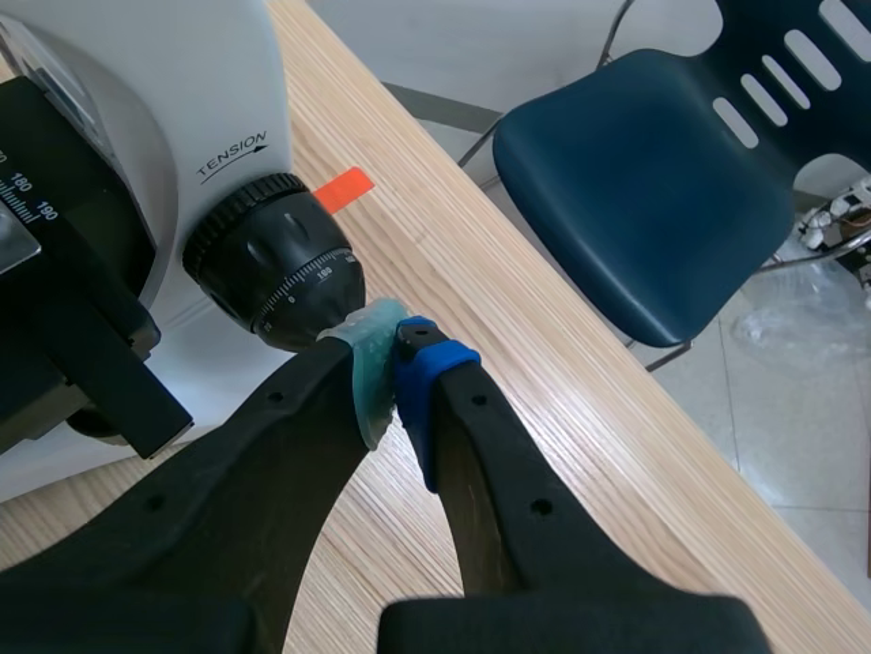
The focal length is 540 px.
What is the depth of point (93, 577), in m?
0.053
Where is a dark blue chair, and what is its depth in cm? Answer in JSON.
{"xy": [640, 177], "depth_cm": 84.4}
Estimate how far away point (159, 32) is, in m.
0.114
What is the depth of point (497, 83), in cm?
116.7
